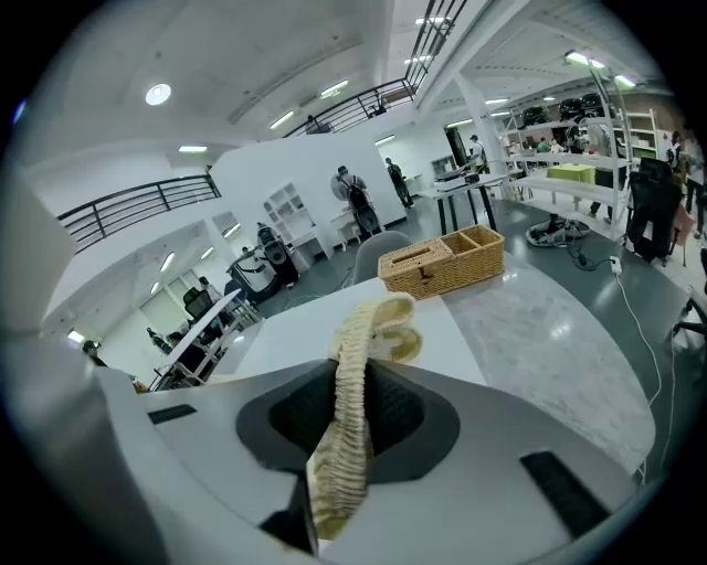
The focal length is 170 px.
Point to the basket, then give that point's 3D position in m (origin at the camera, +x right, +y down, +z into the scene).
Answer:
(442, 264), at (0.198, -0.032, 0.346)

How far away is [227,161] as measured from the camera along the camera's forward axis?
3.056 meters

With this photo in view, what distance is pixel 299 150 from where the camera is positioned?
2.995 meters

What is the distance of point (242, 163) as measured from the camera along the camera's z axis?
3.096 meters

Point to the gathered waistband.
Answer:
(369, 327)

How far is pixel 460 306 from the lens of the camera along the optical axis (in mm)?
333

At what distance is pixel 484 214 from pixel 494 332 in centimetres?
300.6

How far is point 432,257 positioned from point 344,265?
2.658 meters

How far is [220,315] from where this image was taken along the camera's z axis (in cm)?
224.0

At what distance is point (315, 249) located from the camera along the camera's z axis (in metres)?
4.253

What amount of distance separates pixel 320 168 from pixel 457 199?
331.3 centimetres

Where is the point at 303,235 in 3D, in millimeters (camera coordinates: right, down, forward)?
(-1096, -937, 3488)

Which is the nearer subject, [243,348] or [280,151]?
[243,348]

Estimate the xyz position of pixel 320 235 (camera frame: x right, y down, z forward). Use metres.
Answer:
(-0.740, -0.974, 3.672)

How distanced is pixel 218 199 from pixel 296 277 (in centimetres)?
313.5

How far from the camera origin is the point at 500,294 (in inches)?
11.69

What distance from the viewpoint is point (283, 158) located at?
306.6 centimetres

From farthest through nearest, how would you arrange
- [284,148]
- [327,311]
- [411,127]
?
1. [411,127]
2. [284,148]
3. [327,311]

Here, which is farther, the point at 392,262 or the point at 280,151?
the point at 280,151
